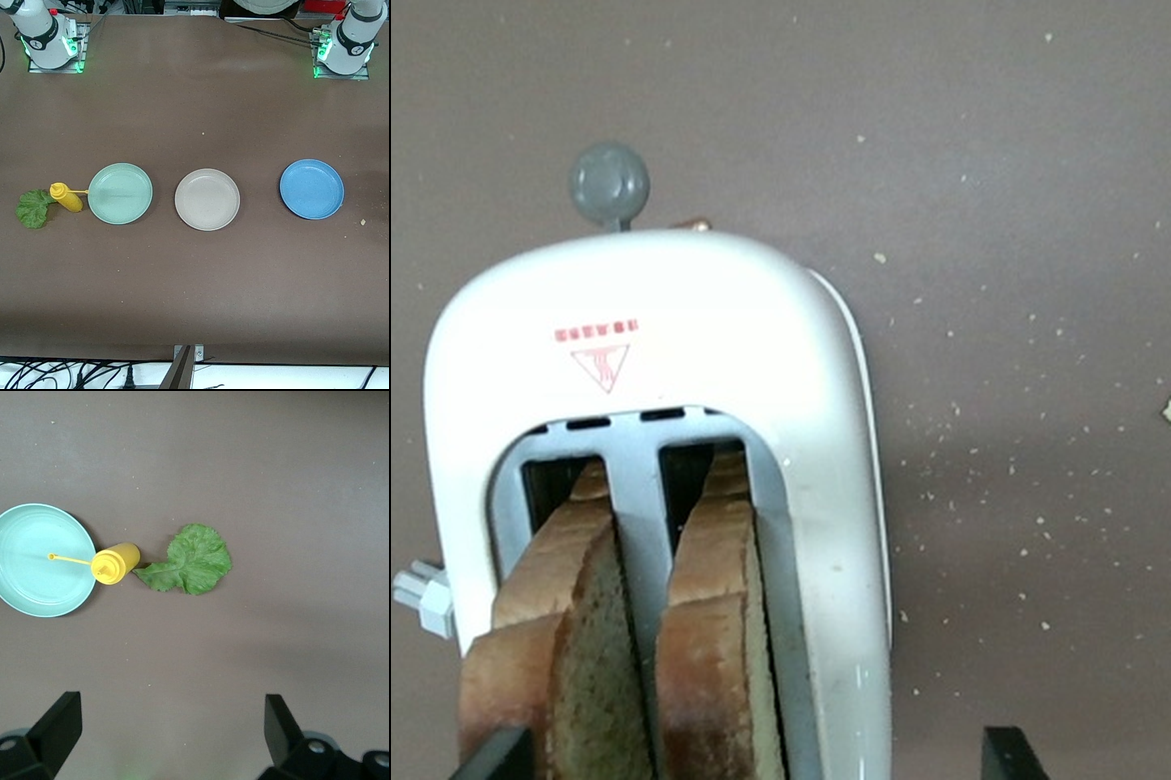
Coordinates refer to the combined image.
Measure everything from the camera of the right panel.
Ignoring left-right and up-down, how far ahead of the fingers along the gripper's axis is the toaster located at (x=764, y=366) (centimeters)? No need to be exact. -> Roughly 6 cm ahead of the tips.
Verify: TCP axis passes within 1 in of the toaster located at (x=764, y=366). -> Nope
